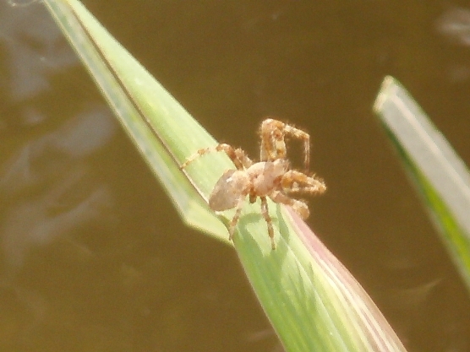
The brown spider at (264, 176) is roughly 0.4 inches across.
